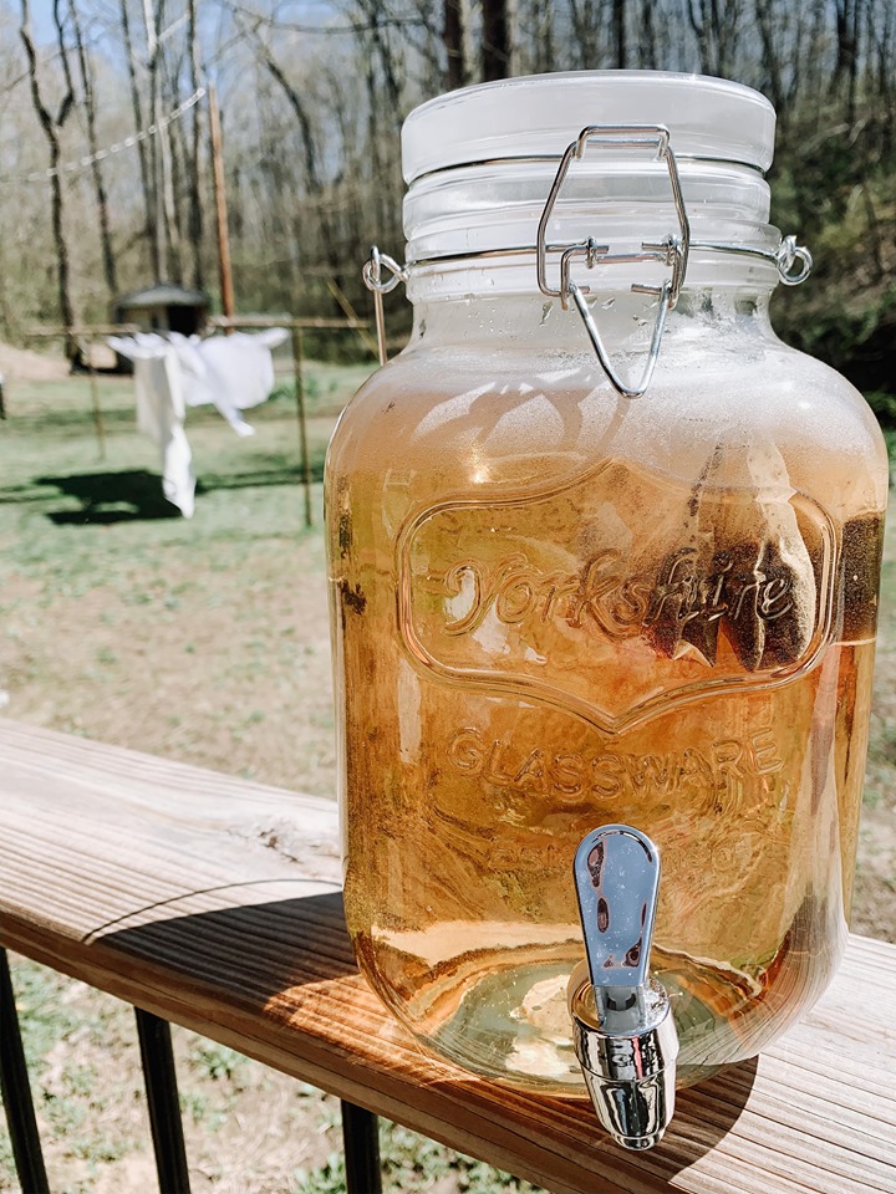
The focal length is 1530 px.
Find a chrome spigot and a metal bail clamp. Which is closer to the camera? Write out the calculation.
Chrome spigot: at (621, 989), depth ≈ 47.3 cm
Metal bail clamp: at (597, 251), depth ≈ 52.0 cm
Depths: 47.3 < 52.0
Closer to the camera: chrome spigot
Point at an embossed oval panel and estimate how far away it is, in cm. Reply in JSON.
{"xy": [619, 593], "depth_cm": 52.5}
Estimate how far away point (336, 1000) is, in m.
0.626
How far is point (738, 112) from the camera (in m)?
0.545
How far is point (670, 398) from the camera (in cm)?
51.7
